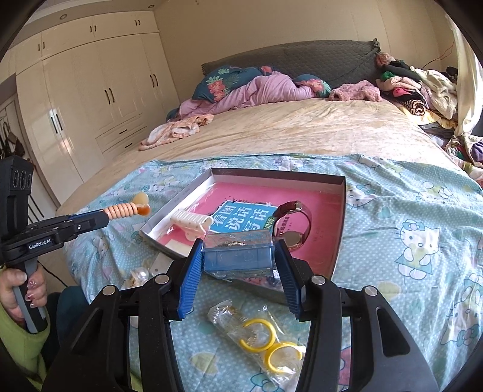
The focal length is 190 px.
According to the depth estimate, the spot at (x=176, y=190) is 45.1 cm from the camera.
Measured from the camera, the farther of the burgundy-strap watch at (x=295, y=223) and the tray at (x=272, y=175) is the tray.
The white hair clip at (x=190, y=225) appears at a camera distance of 27.9 cm.
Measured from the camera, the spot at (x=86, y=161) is 156.8 cm away.
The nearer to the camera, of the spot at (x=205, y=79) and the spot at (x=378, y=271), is the spot at (x=378, y=271).
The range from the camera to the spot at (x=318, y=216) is 27.6 cm.
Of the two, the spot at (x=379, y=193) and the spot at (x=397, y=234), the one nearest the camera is the spot at (x=397, y=234).
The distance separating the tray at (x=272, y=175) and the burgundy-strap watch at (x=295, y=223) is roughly 12.4 cm.
